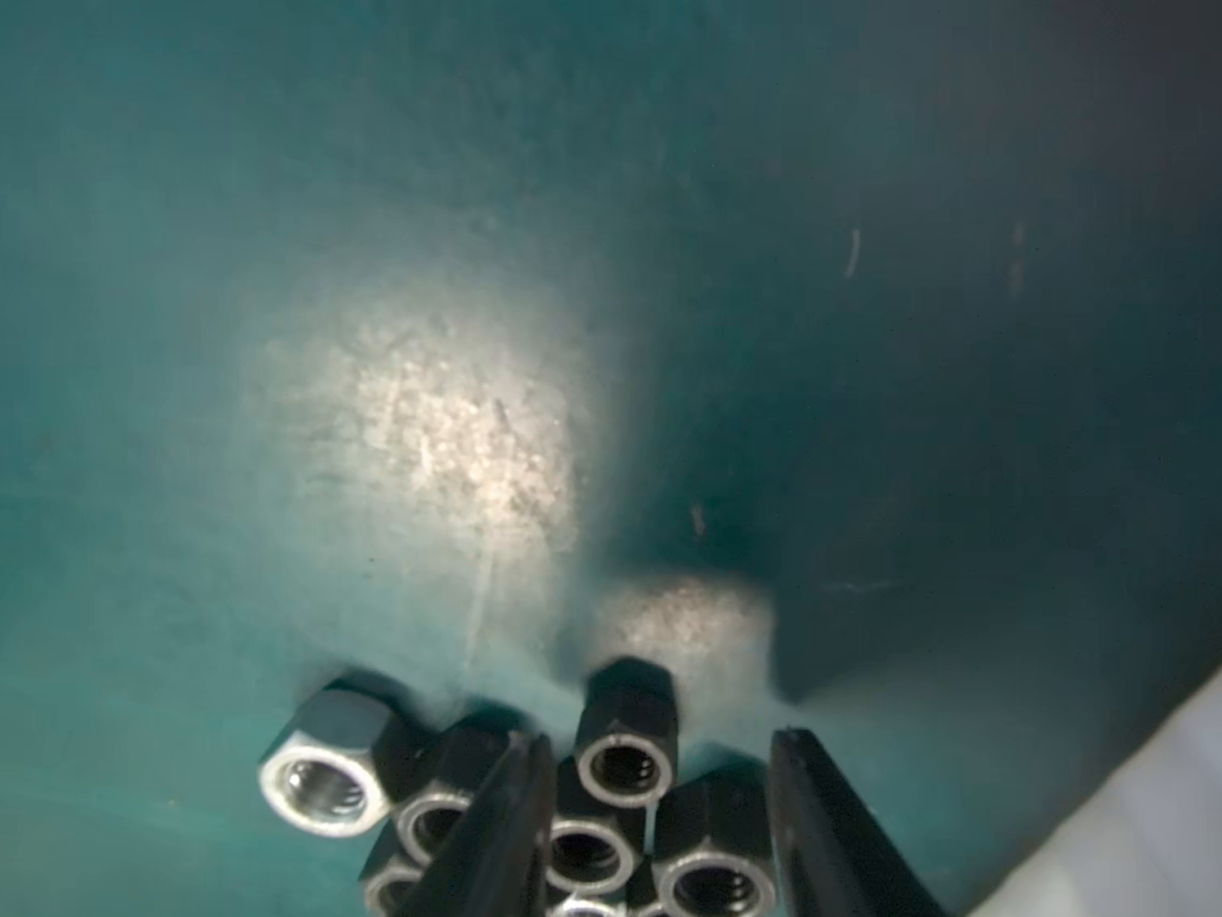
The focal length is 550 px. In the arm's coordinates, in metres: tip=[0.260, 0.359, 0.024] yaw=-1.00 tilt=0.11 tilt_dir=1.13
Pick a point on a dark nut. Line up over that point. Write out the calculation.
Dark nut: pixel (712, 865)
Going straight down, the gripper lands at: (650, 781)
Gap right in the image ≈ 0.012 m
Gap up in the image ≈ -0.016 m
Image right, in the arm's axes = (cos(yaw), sin(yaw)) = (cos(-1.00), sin(-1.00)) = (0.540, -0.841)
Image up, in the arm's axes = (-sin(yaw), cos(yaw)) = (0.841, 0.540)
Move = gap right · image right + gap up · image up = 0.012 · (0.540, -0.841) + (-0.016) · (0.841, 0.540) = (-0.007, -0.019) m
New position = tip + move = (0.260, 0.359) + (-0.007, -0.019) = (0.253, 0.340) m
Distance to move = √((-0.007)² + (-0.019)²) = 0.02025 m
Lined up to begin with (within 0.02 m)? 0.02025 ≥ 0.02, so no
